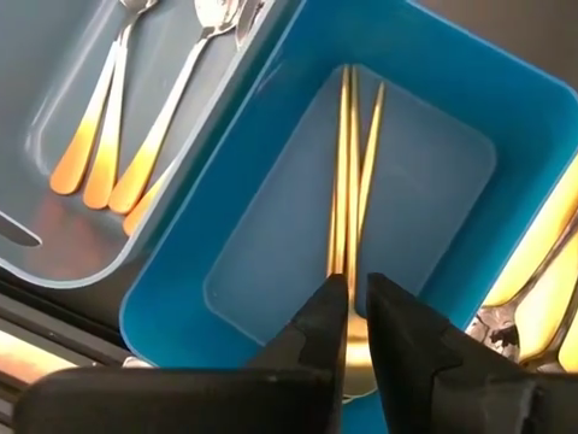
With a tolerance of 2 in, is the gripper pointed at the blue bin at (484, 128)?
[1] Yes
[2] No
2

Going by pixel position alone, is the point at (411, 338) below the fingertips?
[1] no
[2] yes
2

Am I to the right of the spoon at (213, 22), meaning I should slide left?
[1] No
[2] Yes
2

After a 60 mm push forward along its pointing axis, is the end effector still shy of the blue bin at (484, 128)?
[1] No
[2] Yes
2

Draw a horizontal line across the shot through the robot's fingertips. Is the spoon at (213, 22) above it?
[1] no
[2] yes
2

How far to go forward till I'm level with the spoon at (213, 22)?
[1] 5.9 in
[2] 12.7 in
1

